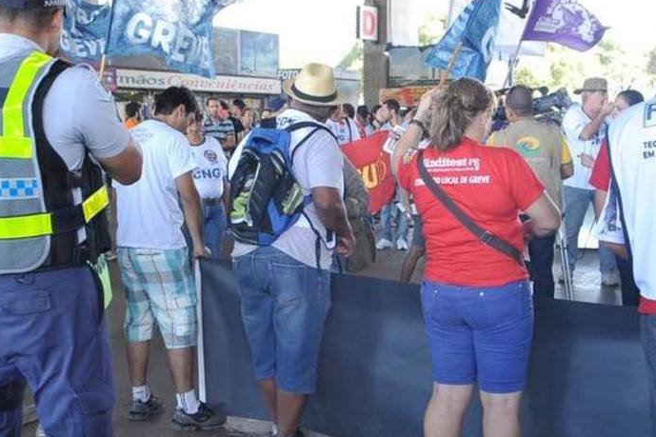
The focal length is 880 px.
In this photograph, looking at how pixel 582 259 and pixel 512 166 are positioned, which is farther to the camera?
pixel 582 259

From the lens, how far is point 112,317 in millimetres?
7921

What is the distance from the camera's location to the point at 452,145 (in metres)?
3.56

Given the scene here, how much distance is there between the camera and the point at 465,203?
3.54m

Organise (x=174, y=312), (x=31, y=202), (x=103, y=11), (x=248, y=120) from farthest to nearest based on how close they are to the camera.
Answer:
1. (x=248, y=120)
2. (x=103, y=11)
3. (x=174, y=312)
4. (x=31, y=202)

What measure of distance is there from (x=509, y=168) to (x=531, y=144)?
3818 millimetres

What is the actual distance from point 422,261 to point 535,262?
3.59m

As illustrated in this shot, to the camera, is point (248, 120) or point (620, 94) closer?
point (620, 94)

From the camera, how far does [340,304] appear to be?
4414mm

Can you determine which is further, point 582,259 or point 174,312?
point 582,259

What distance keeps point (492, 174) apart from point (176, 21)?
2.60m

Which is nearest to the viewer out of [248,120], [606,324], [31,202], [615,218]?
[31,202]

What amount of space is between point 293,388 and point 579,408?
4.30ft

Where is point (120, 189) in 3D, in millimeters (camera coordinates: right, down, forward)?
(-1180, -163, 4973)

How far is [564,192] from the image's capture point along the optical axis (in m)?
8.41

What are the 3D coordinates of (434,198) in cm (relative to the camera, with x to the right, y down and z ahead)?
(43, -8, 362)

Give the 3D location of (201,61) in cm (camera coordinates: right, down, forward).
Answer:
(-80, -99, 557)

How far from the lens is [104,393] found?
270 centimetres

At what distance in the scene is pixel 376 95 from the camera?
23825 mm

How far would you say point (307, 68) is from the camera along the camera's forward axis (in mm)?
4237

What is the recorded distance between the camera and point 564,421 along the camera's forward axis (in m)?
3.88

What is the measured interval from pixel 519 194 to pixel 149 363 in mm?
3678

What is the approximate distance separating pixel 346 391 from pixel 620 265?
2437mm
